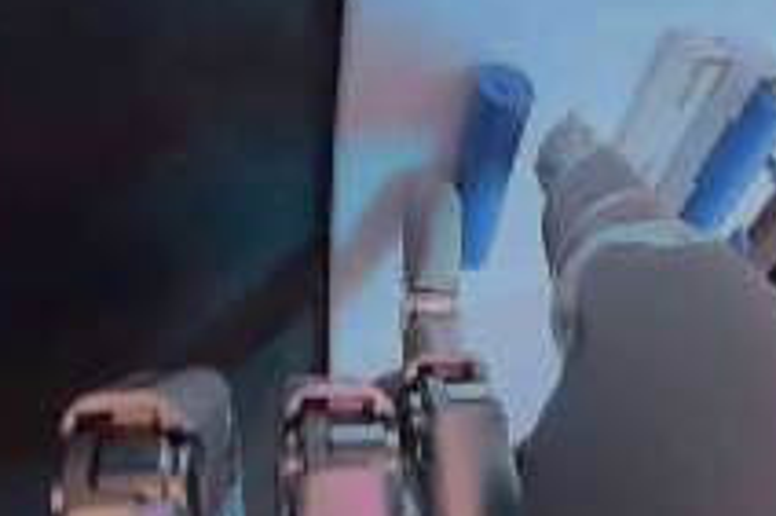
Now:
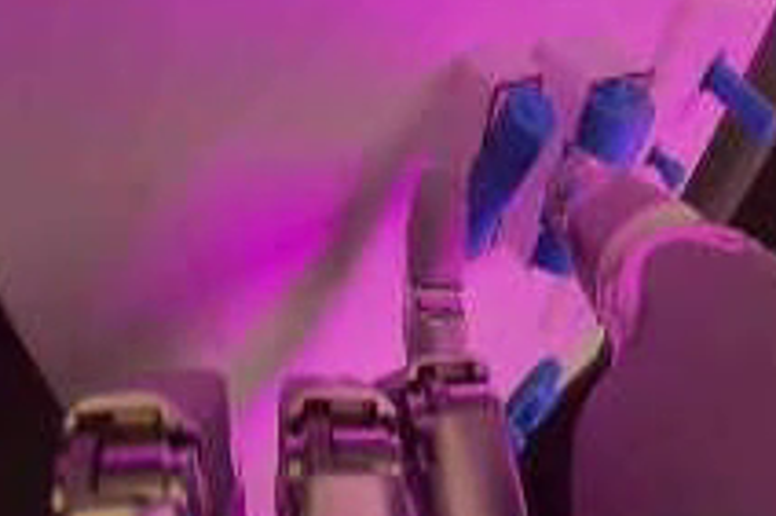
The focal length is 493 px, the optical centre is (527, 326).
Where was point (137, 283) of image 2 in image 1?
[432, 123]
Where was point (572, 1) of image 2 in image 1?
[750, 7]
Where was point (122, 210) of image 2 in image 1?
[450, 55]
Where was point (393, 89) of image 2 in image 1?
[635, 37]
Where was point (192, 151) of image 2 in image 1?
[511, 30]
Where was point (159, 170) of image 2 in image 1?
[486, 34]
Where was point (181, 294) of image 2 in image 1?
[454, 148]
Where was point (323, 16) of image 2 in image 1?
out of view
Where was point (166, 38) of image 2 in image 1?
out of view
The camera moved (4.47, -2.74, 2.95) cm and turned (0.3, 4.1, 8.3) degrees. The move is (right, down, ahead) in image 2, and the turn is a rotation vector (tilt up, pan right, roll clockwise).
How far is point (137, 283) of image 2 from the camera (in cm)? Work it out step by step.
Same point in image 1: (432, 123)
Lens distortion: too large to triangulate
Depth ≈ 8.4 cm
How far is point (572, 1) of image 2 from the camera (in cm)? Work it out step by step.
Same point in image 1: (750, 7)
Lens distortion: too large to triangulate
Depth ≈ 13.8 cm
